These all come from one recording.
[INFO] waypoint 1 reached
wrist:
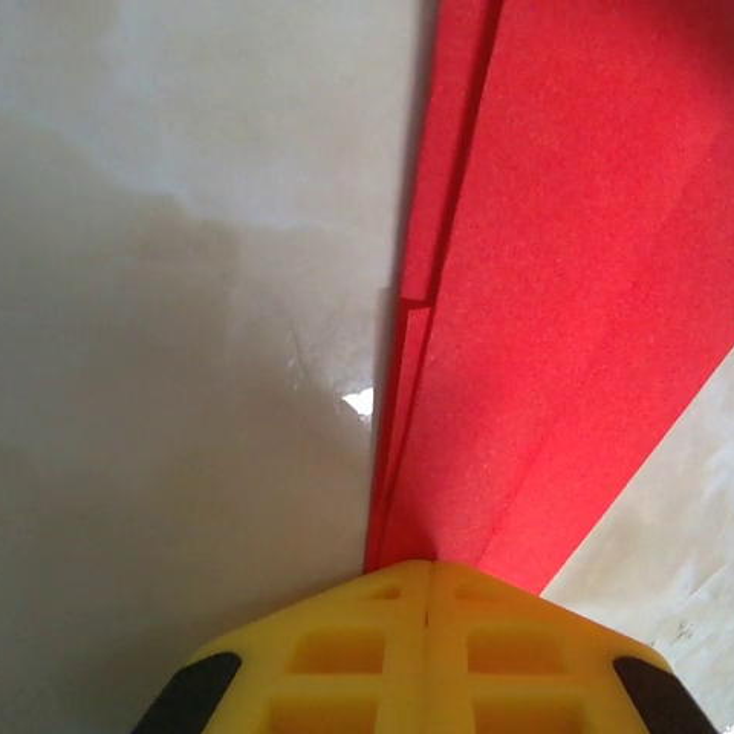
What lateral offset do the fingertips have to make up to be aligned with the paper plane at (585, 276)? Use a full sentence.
The left-right offset of the paper plane at (585, 276) with respect to the end effector is 2.3 centimetres to the right.

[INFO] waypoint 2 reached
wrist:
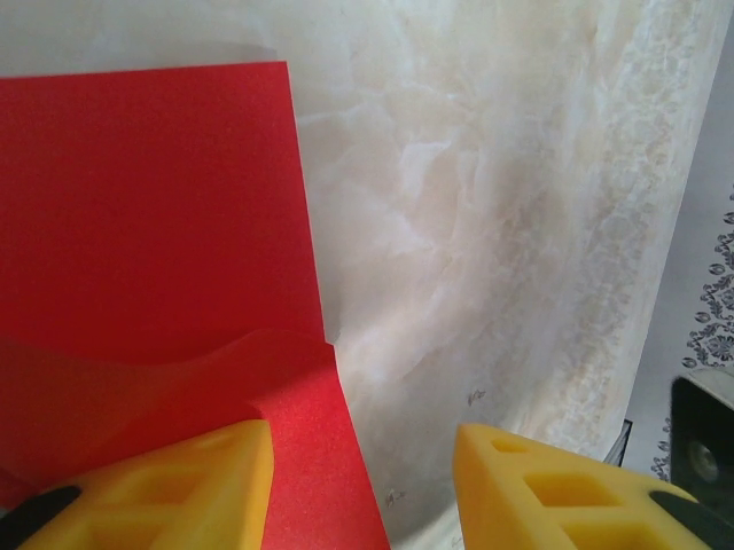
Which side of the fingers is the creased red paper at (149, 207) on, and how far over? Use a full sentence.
Measured left/right from the fingertips, the creased red paper at (149, 207) sits 3.2 centimetres to the left.

